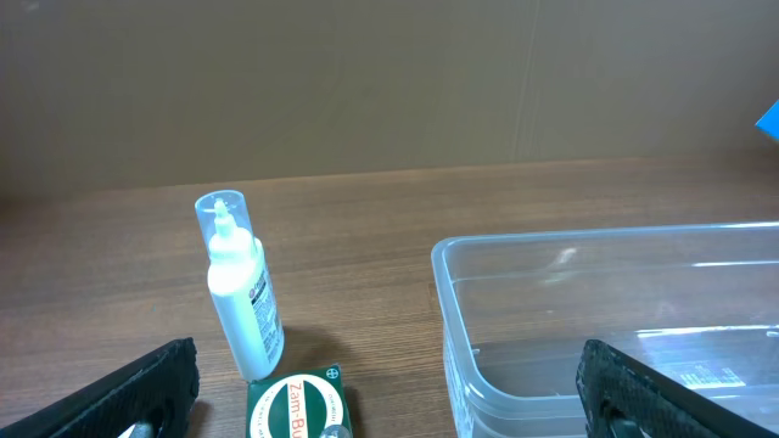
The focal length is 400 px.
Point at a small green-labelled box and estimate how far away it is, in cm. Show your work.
Pixel: (296, 405)
Opposite edges: (247, 407), (345, 400)
Size in the image = √((345 - 247)² + (407 - 400)²) = 98 px
Real size ≈ 6.0 cm
Distance = focal length × real size / size in the image = 400 × 6.0 / 98 = 24.5 cm
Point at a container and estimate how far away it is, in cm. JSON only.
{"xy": [663, 291], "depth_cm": 30.4}
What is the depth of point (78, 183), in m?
0.583
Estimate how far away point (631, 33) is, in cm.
55.1
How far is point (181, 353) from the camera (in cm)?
8.8
